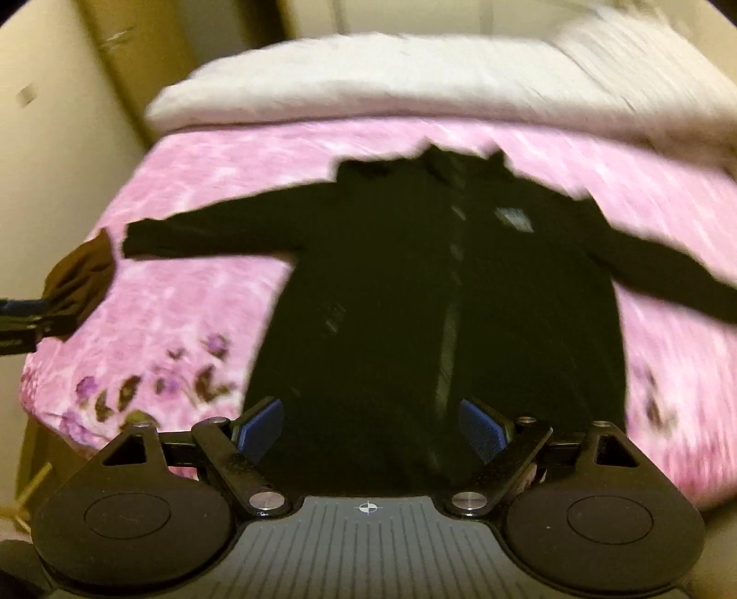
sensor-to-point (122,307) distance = 50.6 cm.
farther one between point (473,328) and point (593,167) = Point (593,167).
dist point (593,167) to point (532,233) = 36.6 cm.
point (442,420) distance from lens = 36.4 cm.
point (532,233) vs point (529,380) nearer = Point (529,380).
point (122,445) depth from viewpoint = 6.9 cm.
